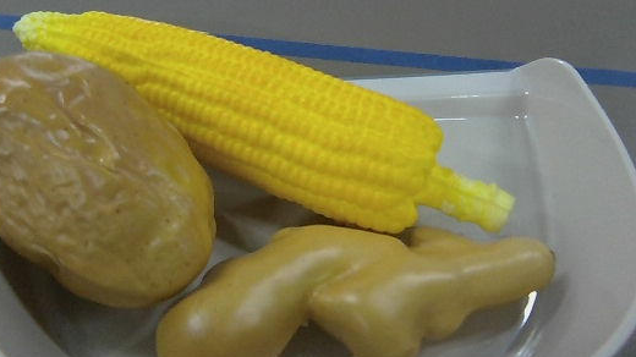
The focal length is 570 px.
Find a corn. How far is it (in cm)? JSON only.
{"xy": [330, 146], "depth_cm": 18.9}
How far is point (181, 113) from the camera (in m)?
0.197
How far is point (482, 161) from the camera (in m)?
0.245
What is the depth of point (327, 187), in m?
0.190
